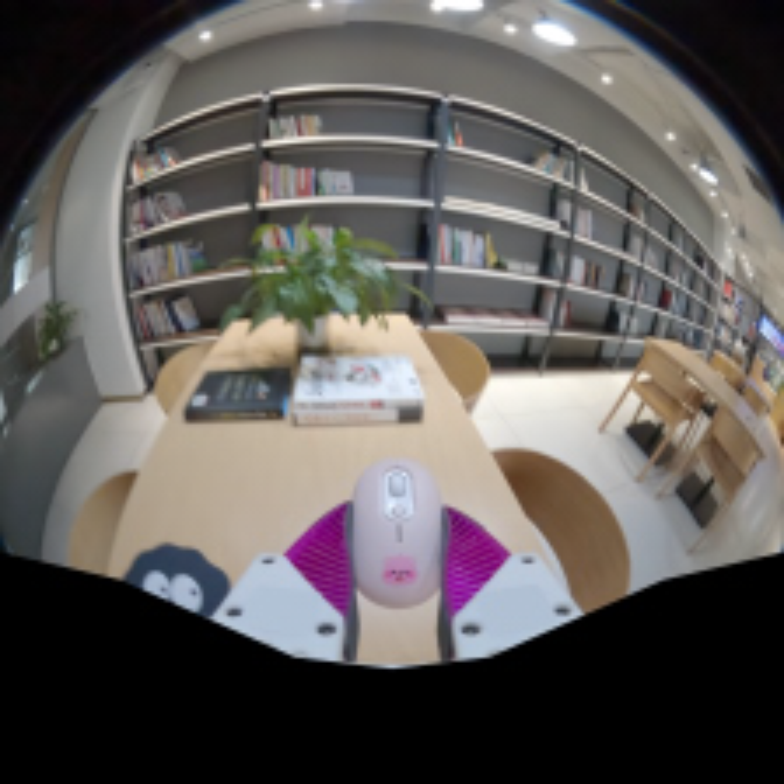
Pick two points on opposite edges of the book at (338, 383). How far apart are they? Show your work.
Physical size ≈ 26.8 cm
Edges: (295, 383), (418, 383)
Size in the image = 418 − 295 = 123 px
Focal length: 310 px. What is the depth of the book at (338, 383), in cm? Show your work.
Depth = focal length × physical size ÷ size in the image = 310 × 26.8 ÷ 123 = 67.5 cm
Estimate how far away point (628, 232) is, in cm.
203.4
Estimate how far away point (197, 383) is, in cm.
71.2
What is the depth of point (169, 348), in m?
2.103
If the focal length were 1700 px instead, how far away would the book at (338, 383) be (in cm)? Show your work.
Depth = focal length × physical size ÷ size in the image = 1700 × 26.8 ÷ 123 = 370.4 cm
